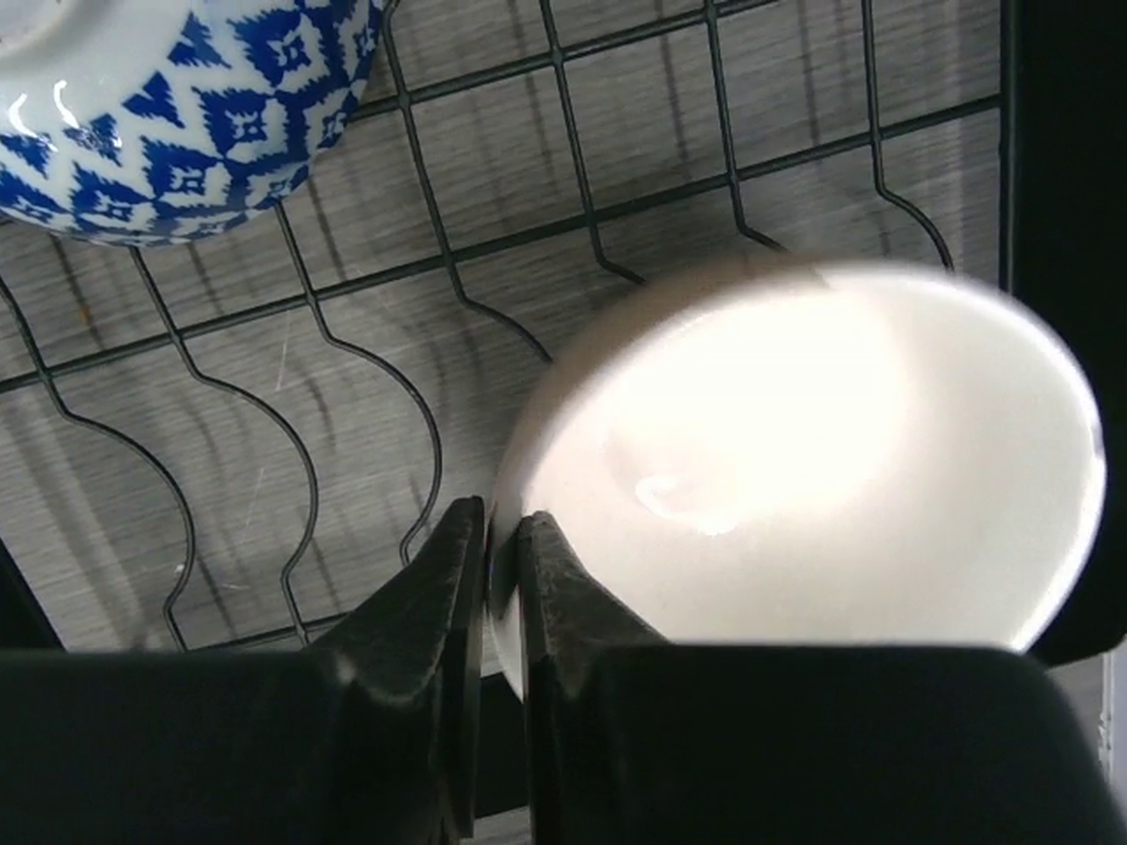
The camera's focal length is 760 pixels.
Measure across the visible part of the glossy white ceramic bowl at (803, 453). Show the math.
Real size ≈ 11.5 cm
Edge pixels: (509, 446), (1102, 458)
Apparent size = √((1102 − 509)² + (458 − 446)²) = 593 px
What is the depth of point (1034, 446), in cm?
14.9
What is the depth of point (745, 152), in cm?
20.2
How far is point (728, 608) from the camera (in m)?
0.177
